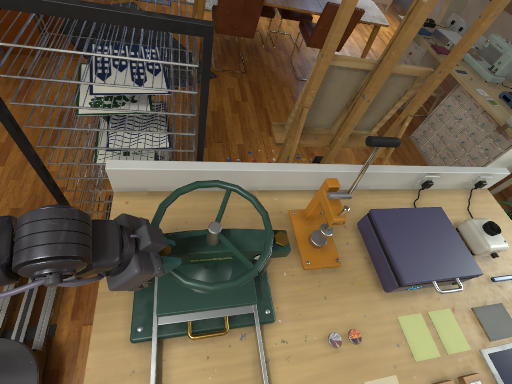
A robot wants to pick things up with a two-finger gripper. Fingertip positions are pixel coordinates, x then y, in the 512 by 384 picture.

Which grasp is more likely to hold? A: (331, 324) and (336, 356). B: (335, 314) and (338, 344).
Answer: A

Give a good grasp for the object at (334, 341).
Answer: [[332, 327], [336, 353]]

